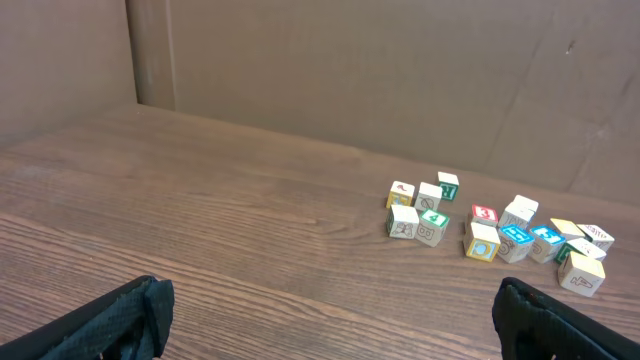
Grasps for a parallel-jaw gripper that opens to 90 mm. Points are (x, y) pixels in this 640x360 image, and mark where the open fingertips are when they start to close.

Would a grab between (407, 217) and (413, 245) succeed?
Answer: Yes

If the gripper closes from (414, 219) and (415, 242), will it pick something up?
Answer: Yes

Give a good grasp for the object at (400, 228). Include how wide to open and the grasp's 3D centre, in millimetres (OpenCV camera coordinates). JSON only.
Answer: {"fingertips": [[381, 223], [449, 234]], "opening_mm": 86, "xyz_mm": [117, 60, 407]}

